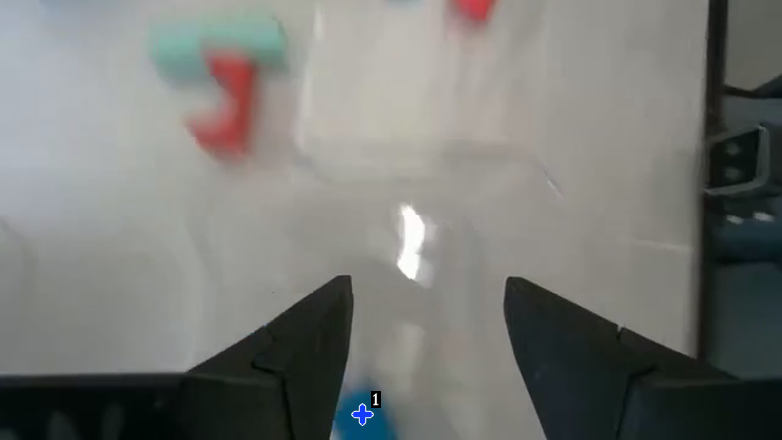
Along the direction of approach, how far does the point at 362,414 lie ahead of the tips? 3.7 inches
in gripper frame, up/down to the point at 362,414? 5.6 inches down
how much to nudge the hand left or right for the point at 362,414 1.2 inches left
